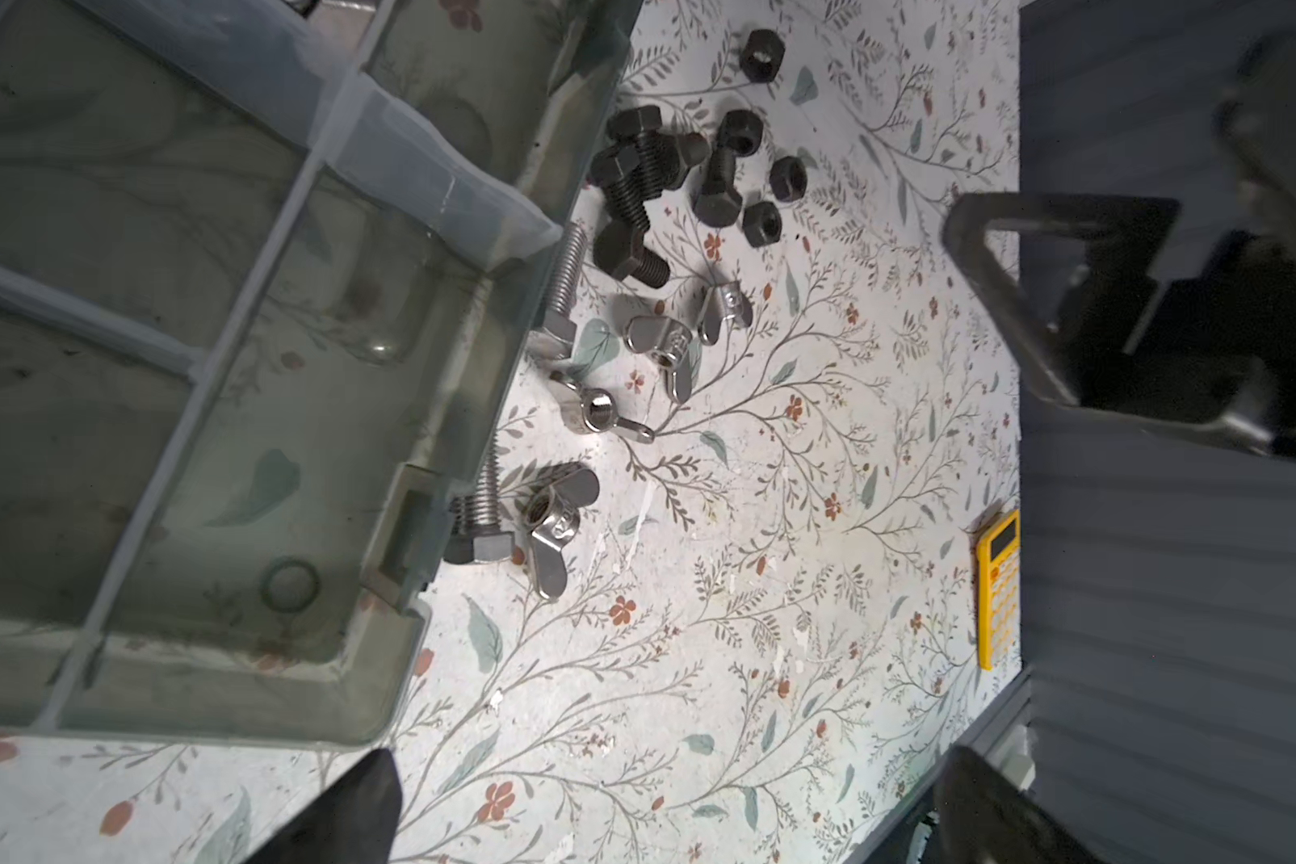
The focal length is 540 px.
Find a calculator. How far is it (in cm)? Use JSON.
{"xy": [996, 589], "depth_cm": 53.7}
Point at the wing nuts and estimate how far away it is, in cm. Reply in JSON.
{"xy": [668, 345], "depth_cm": 25.3}
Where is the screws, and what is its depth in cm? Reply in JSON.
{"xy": [631, 252], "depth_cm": 23.0}
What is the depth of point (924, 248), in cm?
44.7
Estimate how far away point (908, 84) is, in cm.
41.9
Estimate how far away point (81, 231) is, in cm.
14.1
